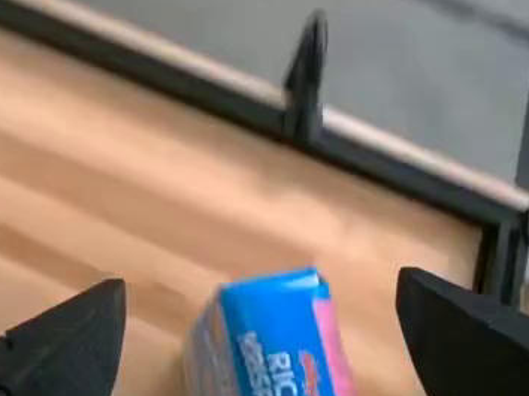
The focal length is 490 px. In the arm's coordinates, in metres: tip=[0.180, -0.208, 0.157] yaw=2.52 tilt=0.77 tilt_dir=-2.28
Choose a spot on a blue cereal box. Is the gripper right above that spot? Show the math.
Blue cereal box: pixel (277, 377)
Going straight down, the gripper lands at: (238, 323)
Error right in the image ≈ 0.012 m
Error up in the image ≈ -0.016 m
Image right, in the arm's axes = (cos(yaw), sin(yaw)) = (cos(2.52), sin(2.52)) = (-0.813, 0.582)
Image up, in the arm's axes = (-sin(yaw), cos(yaw)) = (-0.582, -0.813)
Move = error right · image right + error up · image up = 0.012 · (-0.813, 0.582) + (-0.016) · (-0.582, -0.813) = (0.000, 0.020) m
Target = tip + move = (0.180, -0.208) + (0.000, 0.020) = (0.180, -0.188) m
Distance to move = √(0.000² + 0.020²) = 0.02000 m
Lined up (within 0.02 m)? 0.02000 ≥ 0.02, so no
